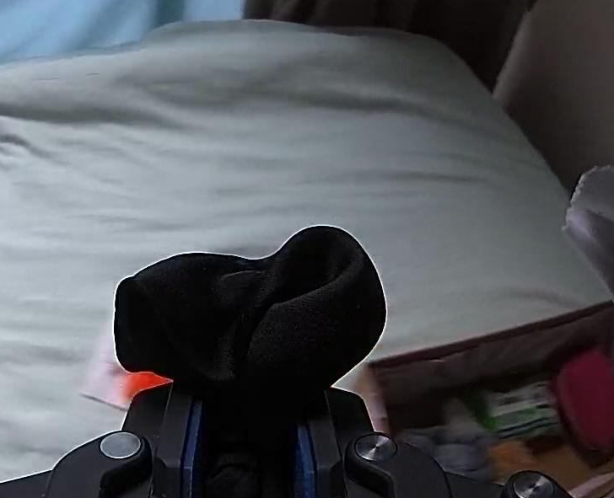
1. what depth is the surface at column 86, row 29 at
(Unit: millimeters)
838
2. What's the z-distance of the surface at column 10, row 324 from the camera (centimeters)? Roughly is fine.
41
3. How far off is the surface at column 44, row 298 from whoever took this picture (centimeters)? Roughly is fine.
44
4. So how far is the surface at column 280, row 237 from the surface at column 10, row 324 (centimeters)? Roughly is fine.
28
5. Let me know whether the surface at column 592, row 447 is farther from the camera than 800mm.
no
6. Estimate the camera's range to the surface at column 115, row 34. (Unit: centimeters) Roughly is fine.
88
